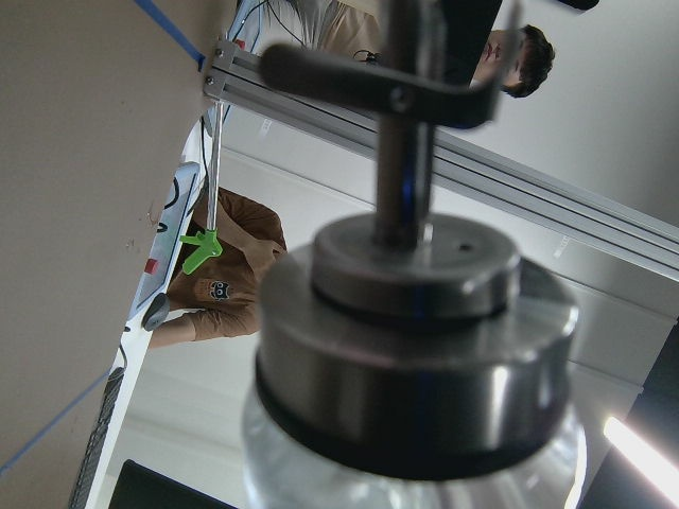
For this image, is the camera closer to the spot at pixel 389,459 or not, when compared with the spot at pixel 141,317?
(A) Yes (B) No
A
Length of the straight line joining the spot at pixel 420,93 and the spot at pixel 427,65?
16 mm
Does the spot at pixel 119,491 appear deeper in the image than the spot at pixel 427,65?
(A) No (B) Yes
B
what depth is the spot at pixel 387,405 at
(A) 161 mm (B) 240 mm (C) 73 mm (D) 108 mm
A
